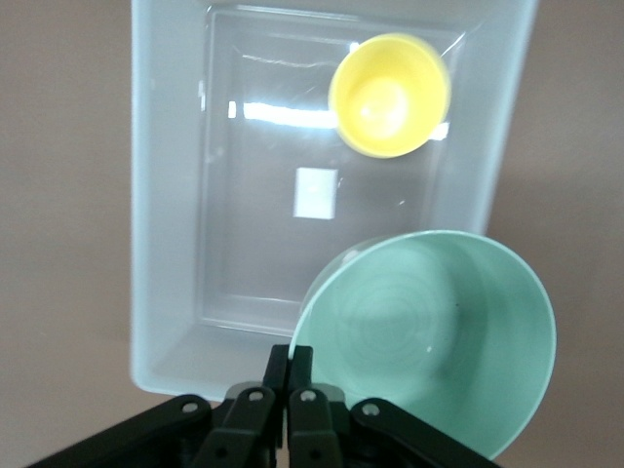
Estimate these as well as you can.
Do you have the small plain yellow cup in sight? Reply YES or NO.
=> YES.
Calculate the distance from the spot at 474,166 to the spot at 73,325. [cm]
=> Approximately 42.2 cm.
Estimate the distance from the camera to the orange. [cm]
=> No orange in view, so I can't say.
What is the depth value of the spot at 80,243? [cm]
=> Estimated at 37.9 cm.
